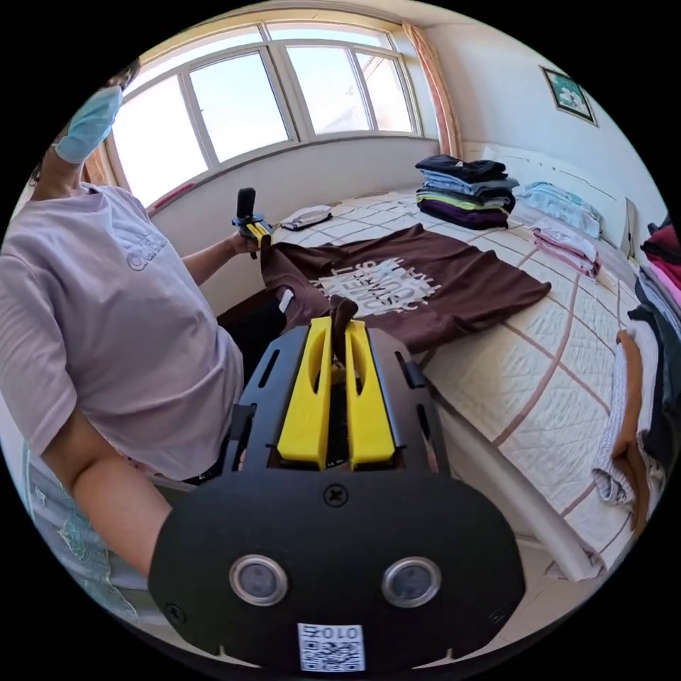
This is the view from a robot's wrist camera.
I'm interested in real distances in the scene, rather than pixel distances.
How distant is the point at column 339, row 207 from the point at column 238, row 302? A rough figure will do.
About 40 inches apart.
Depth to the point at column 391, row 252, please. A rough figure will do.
Around 20 inches.
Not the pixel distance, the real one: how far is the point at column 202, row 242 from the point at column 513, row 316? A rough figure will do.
It's about 61 inches.
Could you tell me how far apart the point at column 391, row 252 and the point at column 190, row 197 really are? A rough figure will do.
roughly 51 inches
